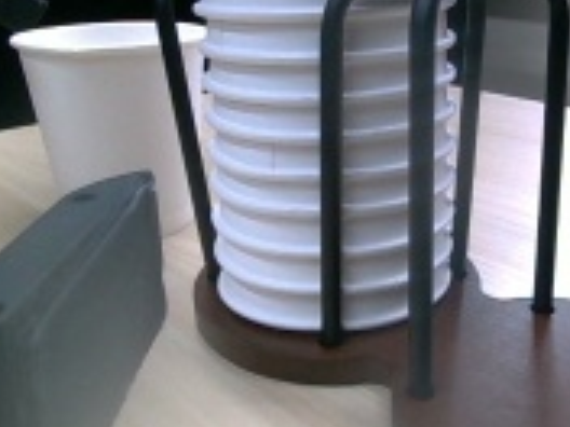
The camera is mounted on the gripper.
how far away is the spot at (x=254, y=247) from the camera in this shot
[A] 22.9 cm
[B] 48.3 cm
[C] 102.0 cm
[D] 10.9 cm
A
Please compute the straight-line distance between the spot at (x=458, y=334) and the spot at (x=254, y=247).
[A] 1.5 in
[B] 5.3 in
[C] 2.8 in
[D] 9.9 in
C
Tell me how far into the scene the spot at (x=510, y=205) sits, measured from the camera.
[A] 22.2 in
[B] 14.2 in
B
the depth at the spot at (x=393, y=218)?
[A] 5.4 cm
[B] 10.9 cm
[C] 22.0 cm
C
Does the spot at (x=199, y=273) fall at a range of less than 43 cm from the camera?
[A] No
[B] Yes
B
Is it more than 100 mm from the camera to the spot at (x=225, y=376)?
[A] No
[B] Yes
B
